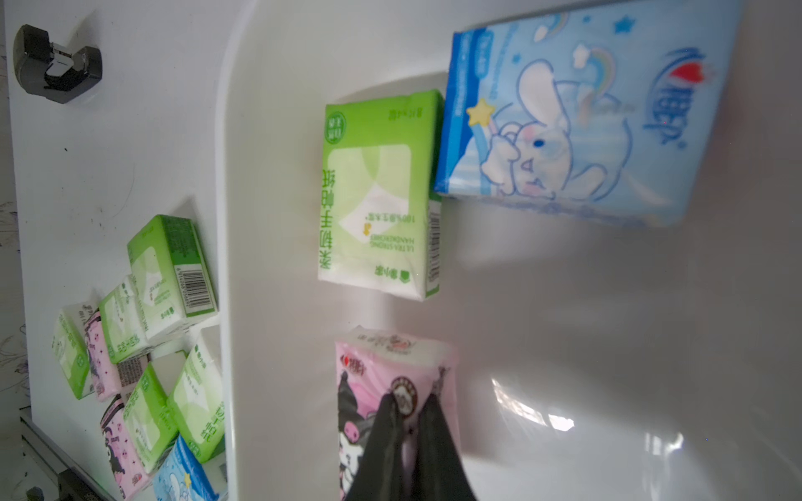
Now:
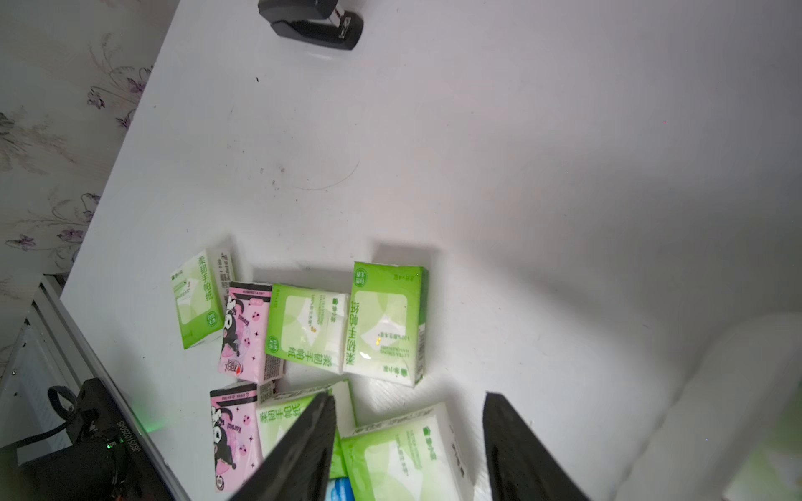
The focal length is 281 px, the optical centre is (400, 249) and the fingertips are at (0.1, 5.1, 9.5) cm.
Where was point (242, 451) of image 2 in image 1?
[124, 456]
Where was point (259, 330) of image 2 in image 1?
[101, 347]
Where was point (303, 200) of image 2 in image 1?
[117, 224]
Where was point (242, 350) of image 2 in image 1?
[99, 372]
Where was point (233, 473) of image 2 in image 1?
[125, 478]
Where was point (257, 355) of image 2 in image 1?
[108, 368]
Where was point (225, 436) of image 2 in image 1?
[112, 451]
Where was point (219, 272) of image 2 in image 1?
[82, 321]
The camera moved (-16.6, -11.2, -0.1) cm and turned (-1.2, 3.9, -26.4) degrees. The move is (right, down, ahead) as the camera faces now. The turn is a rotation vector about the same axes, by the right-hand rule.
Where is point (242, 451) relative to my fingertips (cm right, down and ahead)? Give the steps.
Same point in image 1: (124, 456)
Lens distortion: small
With the camera's turn undone = (124, 456) rotated by (1.2, -3.9, 26.4) degrees = (18, 306)
Parallax in x = 18 − 242 = -224 px
Pixels from centre = 18 − 400 = -382 px
Depth = (focal length × move right − pixels from centre × move ahead) / parallax = (281 × (-16.6) − (-382) × (-0.1)) / (-224) = (-4664.6 − 38.2) / (-224) = -4702.8 / (-224) = 21.0 cm
Right of the camera ≈ -11.9 cm
Down from the camera ≈ 14.1 cm
Offset = (right, down, depth) − fingertips = (-11.9, 14.1, 21.0) − (0.1, 5.1, 9.5) = (-12.0, 9.0, 11.5) cm
Would the fingertips close on that exact spot? no
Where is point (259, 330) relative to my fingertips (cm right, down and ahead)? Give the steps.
Same point in image 1: (101, 347)
Lens distortion: small
With the camera's turn undone = (101, 347) rotated by (1.2, -3.9, 26.4) degrees = (45, 190)
Parallax in x = 45 − 259 = -214 px
Pixels from centre = 45 − 400 = -355 px
Depth = (focal length × move right − pixels from centre × move ahead) / parallax = (281 × (-16.6) − (-355) × (-0.1)) / (-214) = (-4664.6 − 35.5) / (-214) = -4700.1 / (-214) = 22.0 cm
Right of the camera ≈ -11.1 cm
Down from the camera ≈ 5.9 cm
Offset = (right, down, depth) − fingertips = (-11.1, 5.9, 22.0) − (0.1, 5.1, 9.5) = (-11.2, 0.8, 12.5) cm
Would the fingertips close on that exact spot? no
